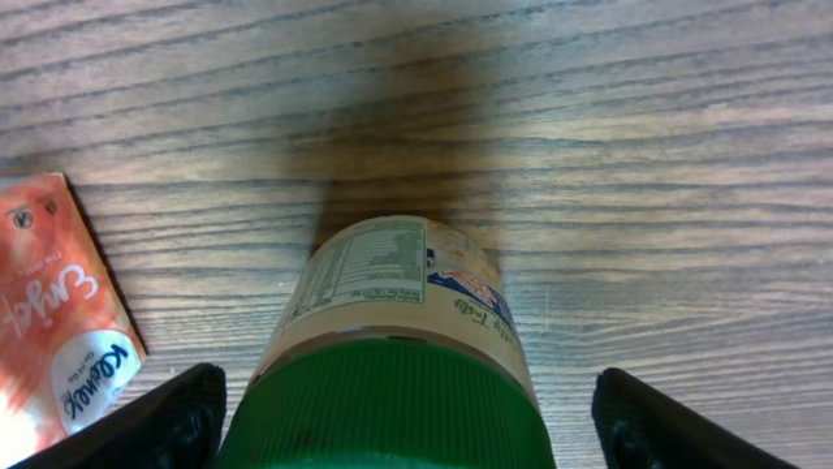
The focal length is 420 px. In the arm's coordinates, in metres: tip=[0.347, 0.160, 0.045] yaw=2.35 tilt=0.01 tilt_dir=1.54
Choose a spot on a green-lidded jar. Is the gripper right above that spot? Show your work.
Green-lidded jar: at (397, 327)
Where the gripper would land: (412, 272)
Offset right in the picture ≈ -0.003 m
Offset up in the picture ≈ 0.021 m (measured parallel to the ground, though from here the point appears below the landing spot)
Picture right, in the arm's axes = (cos(yaw), sin(yaw)) = (cos(2.35), sin(2.35)) = (-0.703, 0.711)
Picture up, in the arm's axes = (-sin(yaw), cos(yaw)) = (-0.711, -0.703)
Move = offset right · picture right + offset up · picture up = -0.003 · (-0.703, 0.711) + 0.021 · (-0.711, -0.703) = (-0.013, -0.017) m
New position = tip + move = (0.347, 0.160) + (-0.013, -0.017) = (0.334, 0.143) m
Distance to move = √((-0.013)² + (-0.017)²) = 0.021 m
Lined up (within 0.02 m)? 0.021 ≥ 0.02, so no
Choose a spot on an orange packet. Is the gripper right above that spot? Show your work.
Orange packet: at (59, 306)
Where the gripper would land: (412, 272)
Offset right in the picture ≈ -0.106 m
Offset up in the picture ≈ -0.002 m
Picture right, in the arm's axes = (cos(yaw), sin(yaw)) = (cos(2.35), sin(2.35)) = (-0.703, 0.711)
Picture up, in the arm's axes = (-sin(yaw), cos(yaw)) = (-0.711, -0.703)
Move = offset right · picture right + offset up · picture up = -0.106 · (-0.703, 0.711) + (-0.002) · (-0.711, -0.703) = (0.076, -0.074) m
New position = tip + move = (0.347, 0.160) + (0.076, -0.074) = (0.423, 0.086) m
Distance to move = √(0.076² + (-0.074)²) = 0.106 m
Lined up (within 0.02 m)? 0.106 ≥ 0.02, so no
